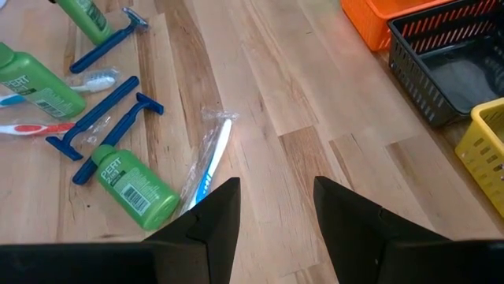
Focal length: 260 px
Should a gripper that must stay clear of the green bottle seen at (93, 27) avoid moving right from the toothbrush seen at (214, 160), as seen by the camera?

no

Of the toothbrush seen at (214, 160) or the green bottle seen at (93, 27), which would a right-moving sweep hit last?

the toothbrush

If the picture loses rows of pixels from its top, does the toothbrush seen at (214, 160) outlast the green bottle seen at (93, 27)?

yes

